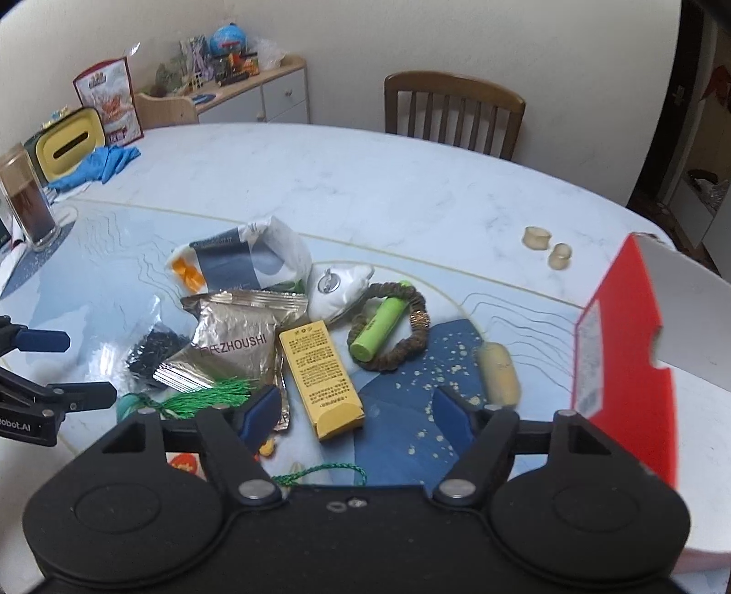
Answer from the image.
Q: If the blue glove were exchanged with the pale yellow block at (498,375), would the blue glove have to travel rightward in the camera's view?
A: yes
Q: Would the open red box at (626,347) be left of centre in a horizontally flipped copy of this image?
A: yes
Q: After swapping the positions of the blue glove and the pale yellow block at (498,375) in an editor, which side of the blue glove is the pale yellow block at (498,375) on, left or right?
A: left
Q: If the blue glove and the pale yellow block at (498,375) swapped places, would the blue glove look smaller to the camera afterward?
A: no
